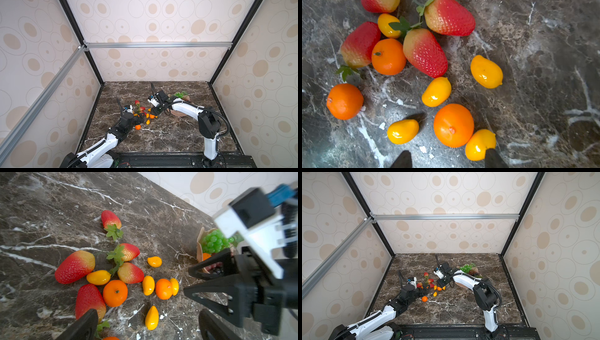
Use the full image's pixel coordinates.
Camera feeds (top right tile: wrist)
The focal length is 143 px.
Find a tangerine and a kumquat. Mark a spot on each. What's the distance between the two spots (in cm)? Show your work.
Tangerine: pixel (453, 125), depth ≈ 14.4 cm
Kumquat: pixel (479, 145), depth ≈ 14.8 cm
Gap in the image plane ≈ 3.4 cm
Depth gap = 14.8 − 14.4 = 0.4 cm
Total distance = √(gap in the image plane² + depth gap²) = √(3.4² + 0.4²) = 3.4 cm
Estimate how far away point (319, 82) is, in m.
0.217
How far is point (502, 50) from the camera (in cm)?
16.9
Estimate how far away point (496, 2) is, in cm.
17.3
